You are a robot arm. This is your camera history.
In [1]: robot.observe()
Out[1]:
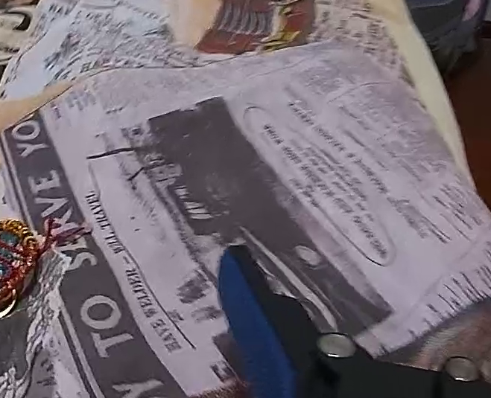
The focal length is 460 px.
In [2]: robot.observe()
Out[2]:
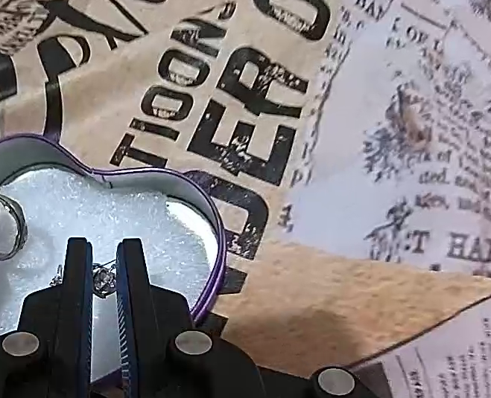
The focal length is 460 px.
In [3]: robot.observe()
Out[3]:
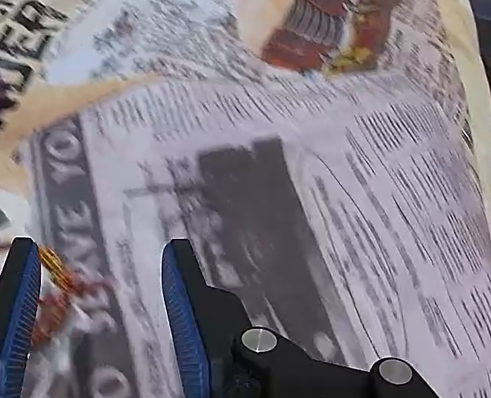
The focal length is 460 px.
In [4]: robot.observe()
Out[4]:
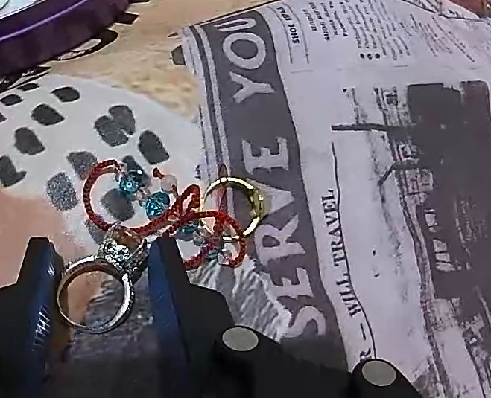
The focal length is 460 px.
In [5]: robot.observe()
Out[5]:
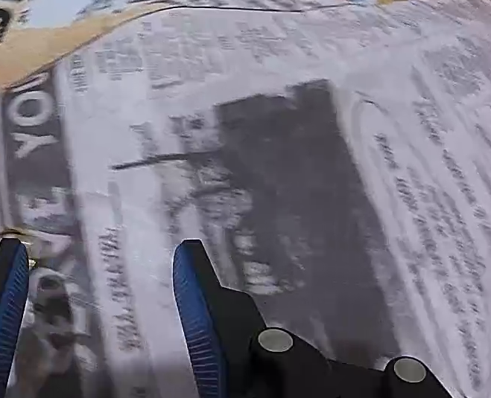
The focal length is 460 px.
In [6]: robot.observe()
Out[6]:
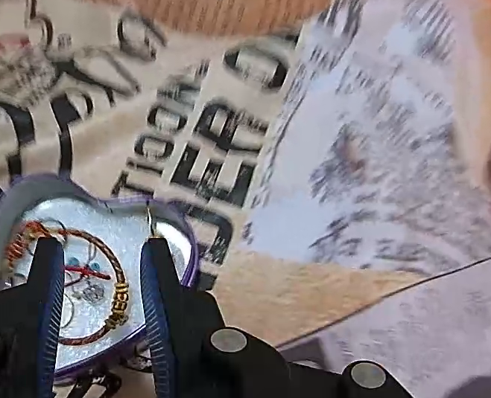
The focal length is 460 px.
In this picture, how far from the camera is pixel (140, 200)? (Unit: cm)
roughly 21.3 centimeters
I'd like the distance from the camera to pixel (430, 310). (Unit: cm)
roughly 20.0 centimeters
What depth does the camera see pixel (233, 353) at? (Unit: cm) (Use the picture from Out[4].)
roughly 8.1 centimeters
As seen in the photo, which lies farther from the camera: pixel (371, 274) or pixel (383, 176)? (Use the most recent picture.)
pixel (383, 176)
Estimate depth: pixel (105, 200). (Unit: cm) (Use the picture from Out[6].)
roughly 21.2 centimeters
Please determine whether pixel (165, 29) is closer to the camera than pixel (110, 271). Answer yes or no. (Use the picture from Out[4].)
no
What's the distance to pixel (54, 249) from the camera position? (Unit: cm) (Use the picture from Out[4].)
roughly 11.6 centimeters
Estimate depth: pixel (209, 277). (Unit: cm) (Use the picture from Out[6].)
roughly 23.0 centimeters
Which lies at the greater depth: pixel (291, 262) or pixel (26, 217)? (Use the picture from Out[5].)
pixel (291, 262)
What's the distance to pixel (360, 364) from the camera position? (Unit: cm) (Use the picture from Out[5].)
roughly 15.0 centimeters
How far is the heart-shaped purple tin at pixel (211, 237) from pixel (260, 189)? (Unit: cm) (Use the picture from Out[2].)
roughly 4.4 centimeters
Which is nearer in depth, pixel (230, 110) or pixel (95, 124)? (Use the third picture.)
pixel (95, 124)
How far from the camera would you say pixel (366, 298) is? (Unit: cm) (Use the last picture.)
roughly 20.3 centimeters
